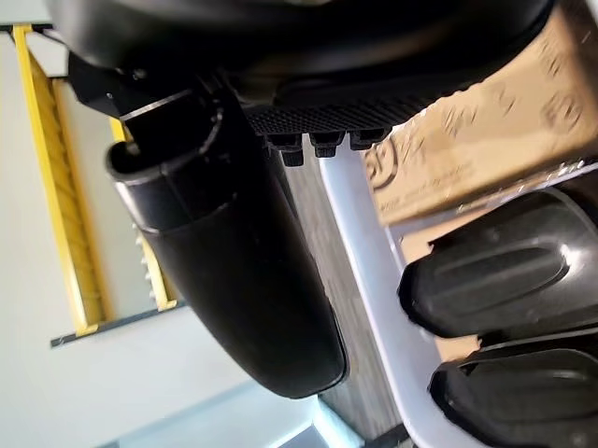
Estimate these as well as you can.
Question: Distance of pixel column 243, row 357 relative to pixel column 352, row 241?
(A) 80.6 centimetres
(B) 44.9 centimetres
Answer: B

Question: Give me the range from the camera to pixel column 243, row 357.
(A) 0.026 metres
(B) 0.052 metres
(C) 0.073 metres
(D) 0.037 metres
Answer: C

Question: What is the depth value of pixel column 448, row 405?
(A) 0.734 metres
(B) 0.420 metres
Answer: B

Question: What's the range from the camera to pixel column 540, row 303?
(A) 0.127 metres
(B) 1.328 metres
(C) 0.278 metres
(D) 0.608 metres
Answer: C

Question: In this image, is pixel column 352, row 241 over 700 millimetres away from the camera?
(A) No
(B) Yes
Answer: A

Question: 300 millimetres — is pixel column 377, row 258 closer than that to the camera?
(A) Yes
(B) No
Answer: B

